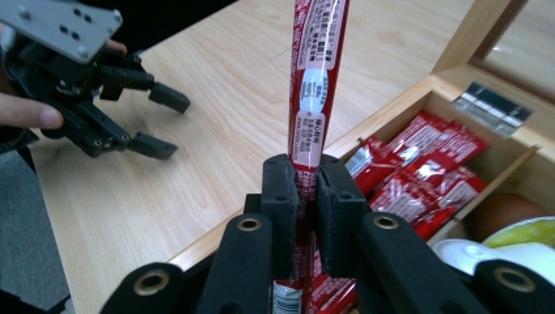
Question: I want the depth gap: how far behind pixel 325,115 is pixel 477,67? Roughly is fine. Don't use digits.
Answer: ten centimetres

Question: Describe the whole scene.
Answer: A black gripper holds a narrow red packet upright above a light wood-grain table. To the right is an open wooden box with compartments, one of them filled with small red packets and another holding pale and green items. At the upper left, a person's hand is on another black gripper-like device with a grey metal plate.

Question: what is distance of the spot @ 317,79 to the camera
Roughly is fine. Don't use digits.
Answer: nine centimetres

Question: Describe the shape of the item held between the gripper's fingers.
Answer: Long, narrow and flat

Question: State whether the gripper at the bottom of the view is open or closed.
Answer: Closed on a red packet

